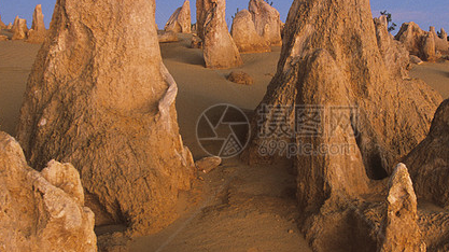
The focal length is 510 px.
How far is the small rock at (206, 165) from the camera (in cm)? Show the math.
Edges: (197, 170), (220, 157)
Actual size: about 35.9 cm
Size in the image = sqrt((220 - 197)^2 + (170 - 157)^2) = 26 px
Distance from the camera = focal length * actual size / size in the image = 510 * 35.9 / 26 = 704.2 cm
